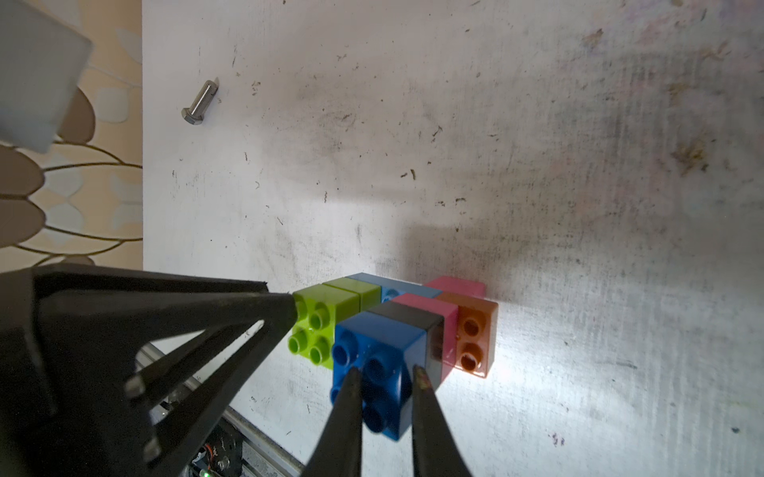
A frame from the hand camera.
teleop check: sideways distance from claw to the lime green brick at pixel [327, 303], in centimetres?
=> 3.5 centimetres left
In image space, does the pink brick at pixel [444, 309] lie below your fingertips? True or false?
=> False
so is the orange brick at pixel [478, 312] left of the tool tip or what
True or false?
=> False
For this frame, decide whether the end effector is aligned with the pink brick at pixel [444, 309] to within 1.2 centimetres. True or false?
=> False
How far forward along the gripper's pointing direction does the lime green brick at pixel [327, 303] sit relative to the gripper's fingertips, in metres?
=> Approximately 0.055 metres
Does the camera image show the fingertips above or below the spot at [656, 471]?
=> Above
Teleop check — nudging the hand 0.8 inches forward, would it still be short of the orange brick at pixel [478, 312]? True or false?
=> True
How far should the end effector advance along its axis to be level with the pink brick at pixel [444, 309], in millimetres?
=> Approximately 40 millimetres
